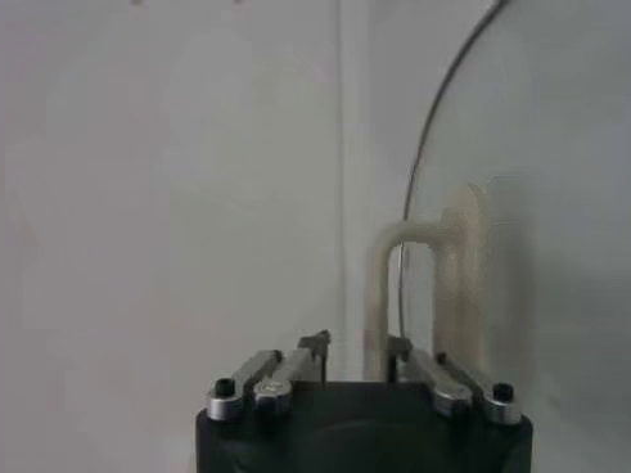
the point at 575,311 depth (from camera) ... 0.164 m.
distance camera to the point at 203,172 ... 0.577 m.
estimated depth of the point at 99,410 ... 0.587 m.
the point at 193,203 ↔ the point at 99,410 distance ... 0.311 m.
the point at 159,163 to the point at 203,172 straight line ... 0.058 m.
the point at 159,163 distance from viewpoint ... 0.574 m.
camera depth of the point at 62,106 ... 0.563 m.
sensor-to-point at 193,203 distance ... 0.579 m.
